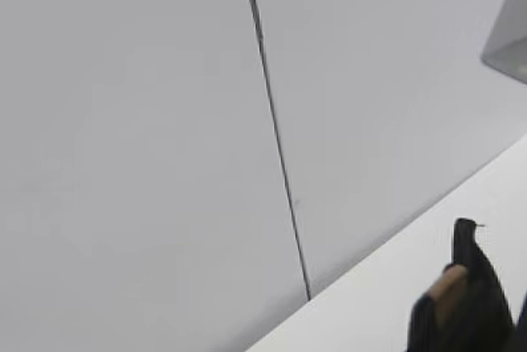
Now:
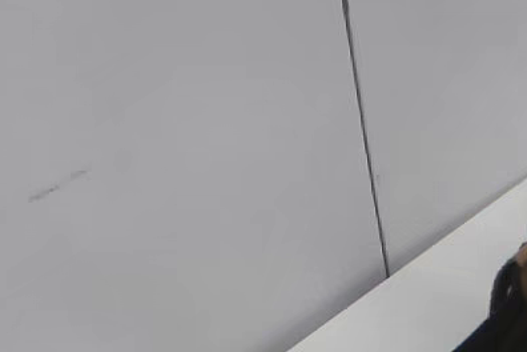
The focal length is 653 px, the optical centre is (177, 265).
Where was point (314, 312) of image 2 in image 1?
[239, 338]
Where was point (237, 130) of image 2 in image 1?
[154, 154]
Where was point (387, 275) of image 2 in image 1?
[309, 298]
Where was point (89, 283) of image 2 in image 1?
[1, 314]
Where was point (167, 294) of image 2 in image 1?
[85, 323]
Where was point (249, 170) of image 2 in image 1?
[167, 195]
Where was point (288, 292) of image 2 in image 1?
[211, 318]
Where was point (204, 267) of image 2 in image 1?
[124, 295]
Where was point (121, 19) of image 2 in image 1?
[29, 40]
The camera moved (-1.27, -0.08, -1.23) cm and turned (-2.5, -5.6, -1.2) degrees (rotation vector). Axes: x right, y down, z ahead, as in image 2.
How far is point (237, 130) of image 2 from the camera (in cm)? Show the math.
Match in image 1: (154, 154)
Lens distortion: small
Corrected for the turn = (154, 154) rotated by (2.5, 5.6, 1.2) degrees = (221, 124)
Parallax in x = 221 - 237 = -16 px
Pixels from centre = 221 - 177 = 44 px
Depth = (focal length * move right - pixels from centre * move ahead) / parallax = (653 * (-1.27) - 44 * (-1.23)) / (-16) = (-829.31 - (-54.12)) / (-16) = -775.19 / (-16) = 48.4 cm
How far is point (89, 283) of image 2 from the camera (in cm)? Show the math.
Match in image 1: (1, 314)
Lens distortion: small
Corrected for the turn = (1, 314) rotated by (2.5, 5.6, 1.2) degrees = (68, 282)
Parallax in x = 68 - 89 = -21 px
Pixels from centre = 68 - 177 = -109 px
Depth = (focal length * move right - pixels from centre * move ahead) / parallax = (653 * (-1.27) - (-109) * (-1.23)) / (-21) = (-829.31 - 134.07) / (-21) = -963.38 / (-21) = 45.9 cm
